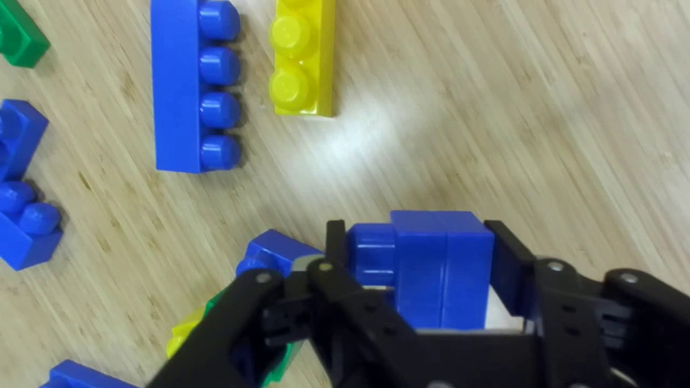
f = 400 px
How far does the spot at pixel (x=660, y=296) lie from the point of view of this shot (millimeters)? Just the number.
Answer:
107
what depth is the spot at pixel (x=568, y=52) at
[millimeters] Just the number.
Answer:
257
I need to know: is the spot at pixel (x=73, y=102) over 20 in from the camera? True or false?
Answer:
false
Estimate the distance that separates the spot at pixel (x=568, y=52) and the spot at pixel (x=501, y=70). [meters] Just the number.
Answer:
0.043
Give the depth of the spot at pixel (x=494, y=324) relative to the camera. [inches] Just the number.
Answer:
11.5
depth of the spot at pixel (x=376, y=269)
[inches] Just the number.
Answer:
6.0
